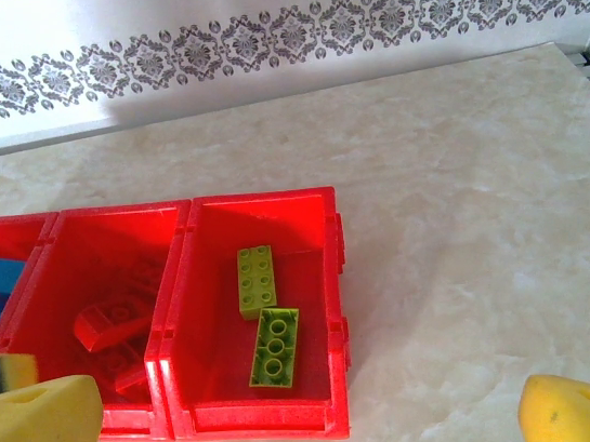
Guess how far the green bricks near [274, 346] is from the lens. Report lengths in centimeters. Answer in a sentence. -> The range from the camera to the green bricks near [274, 346] is 32.9 centimeters.
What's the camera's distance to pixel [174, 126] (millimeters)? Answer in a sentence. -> From the lens, pixel [174, 126] is about 560 millimeters away.
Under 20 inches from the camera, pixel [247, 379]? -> Yes
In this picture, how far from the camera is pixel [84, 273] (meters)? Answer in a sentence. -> Looking through the camera, pixel [84, 273] is about 0.384 meters away.
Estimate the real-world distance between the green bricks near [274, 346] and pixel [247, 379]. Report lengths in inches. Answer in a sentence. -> Between the green bricks near [274, 346] and pixel [247, 379], the distance is 1.4 inches.
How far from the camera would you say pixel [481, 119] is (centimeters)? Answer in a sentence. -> Looking through the camera, pixel [481, 119] is about 48.3 centimeters away.
